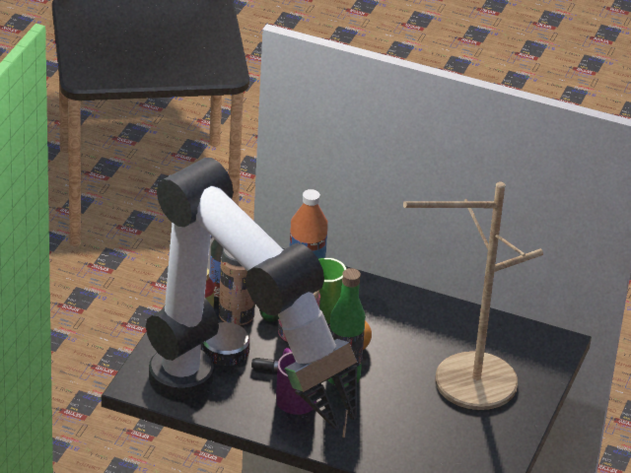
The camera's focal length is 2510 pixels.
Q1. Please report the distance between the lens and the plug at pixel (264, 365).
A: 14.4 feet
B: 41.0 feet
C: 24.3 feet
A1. A

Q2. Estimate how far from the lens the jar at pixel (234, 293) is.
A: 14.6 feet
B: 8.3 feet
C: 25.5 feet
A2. A

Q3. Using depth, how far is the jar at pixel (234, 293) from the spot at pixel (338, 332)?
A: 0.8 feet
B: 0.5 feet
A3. A

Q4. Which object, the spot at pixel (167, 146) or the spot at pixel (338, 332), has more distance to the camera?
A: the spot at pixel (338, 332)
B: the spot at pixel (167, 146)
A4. B

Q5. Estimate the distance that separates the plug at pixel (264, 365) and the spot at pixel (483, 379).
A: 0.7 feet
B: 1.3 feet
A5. B

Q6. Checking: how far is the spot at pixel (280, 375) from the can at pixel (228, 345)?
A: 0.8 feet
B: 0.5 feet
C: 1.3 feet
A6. B

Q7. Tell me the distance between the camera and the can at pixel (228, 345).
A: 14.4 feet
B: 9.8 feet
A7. A

